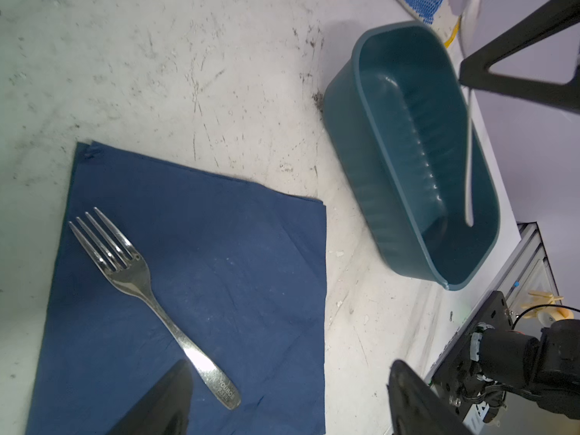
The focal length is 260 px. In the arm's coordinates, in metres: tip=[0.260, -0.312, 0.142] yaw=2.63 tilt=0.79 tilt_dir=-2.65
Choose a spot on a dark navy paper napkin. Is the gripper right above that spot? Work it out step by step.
Dark navy paper napkin: pixel (229, 241)
Going straight down, the gripper lands at: (215, 324)
Offset right in the image ~ 0.007 m
Offset up in the image ~ 0.060 m
Image right, in the arm's axes = (cos(yaw), sin(yaw)) = (cos(2.63), sin(2.63)) = (-0.872, 0.490)
Image up, in the arm's axes = (-sin(yaw), cos(yaw)) = (-0.490, -0.872)
Move = offset right * image right + offset up * image up = 0.007 * (-0.872, 0.490) + 0.060 * (-0.490, -0.872) = (-0.036, -0.049) m
New position = tip + move = (0.260, -0.312) + (-0.036, -0.049) = (0.224, -0.361) m
Distance to move = sqrt((-0.036)**2 + (-0.049)**2) = 0.061 m
Lined up (within 0.02 m)? 0.061 >= 0.02, so no
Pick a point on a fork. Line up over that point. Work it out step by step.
Fork: pixel (124, 268)
Going straight down, the gripper lands at: (215, 324)
Offset right in the image ~ -0.063 m
Offset up in the image ~ 0.039 m
Image right, in the arm's axes = (cos(yaw), sin(yaw)) = (cos(2.63), sin(2.63)) = (-0.872, 0.490)
Image up, in the arm's axes = (-sin(yaw), cos(yaw)) = (-0.490, -0.872)
Move = offset right * image right + offset up * image up = -0.063 * (-0.872, 0.490) + 0.039 * (-0.490, -0.872) = (0.036, -0.065) m
New position = tip + move = (0.260, -0.312) + (0.036, -0.065) = (0.296, -0.377) m
Distance to move = sqrt(0.036**2 + (-0.065)**2) = 0.074 m
Lined up before moving (within 0.02 m)? 0.074 >= 0.02, so no
